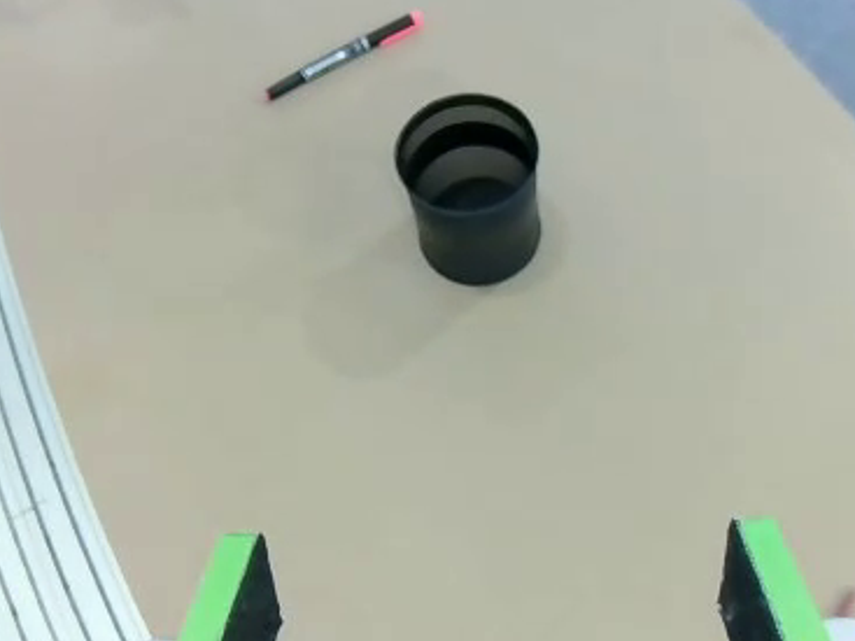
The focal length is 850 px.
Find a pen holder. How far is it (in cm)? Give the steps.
Position in the image: (467, 152)
Edge pixels: (465, 94), (470, 283)
Size in the image = sqrt((470 - 465)**2 + (283 - 94)**2) = 189 px
True size ~ 11.8 cm
Distance = focal length * true size / size in the image = 850 * 11.8 / 189 = 53.1 cm
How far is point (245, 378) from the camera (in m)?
0.537
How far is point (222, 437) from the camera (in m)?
0.523
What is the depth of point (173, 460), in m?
0.518
